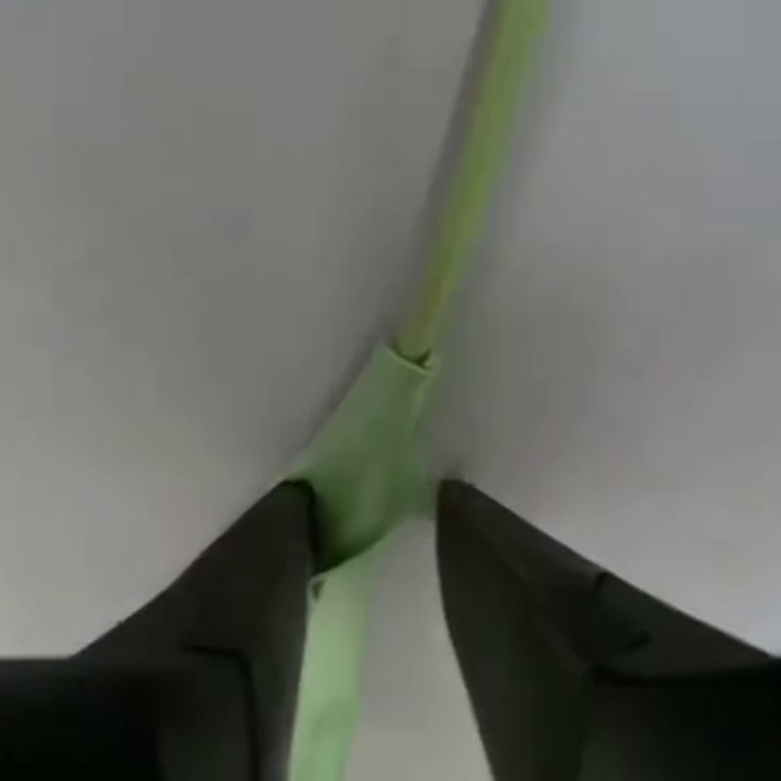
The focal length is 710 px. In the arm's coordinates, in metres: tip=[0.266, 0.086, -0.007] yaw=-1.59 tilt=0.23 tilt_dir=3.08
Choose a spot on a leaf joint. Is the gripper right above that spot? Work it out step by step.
Leaf joint: at (365, 443)
Where the gripper would land: (373, 514)
Error right in the image ≈ -0.002 m
Error up in the image ≈ 0.016 m
Image right, in the arm's axes = (cos(yaw), sin(yaw)) = (cos(-1.59), sin(-1.59)) = (-0.019, -1.000)
Image up, in the arm's axes = (-sin(yaw), cos(yaw)) = (1.000, -0.019)
Move = error right × image right + error up × image up = -0.002 × (-0.019, -1.000) + 0.016 × (1.000, -0.019) = (0.016, 0.002) m
Goal = tip + move = (0.266, 0.086) + (0.016, 0.002) = (0.282, 0.088) m
Length of the move = √(0.016² + 0.002²) = 0.016 m
Lined up (within 0.02 m)? 0.016 < 0.02, so yes
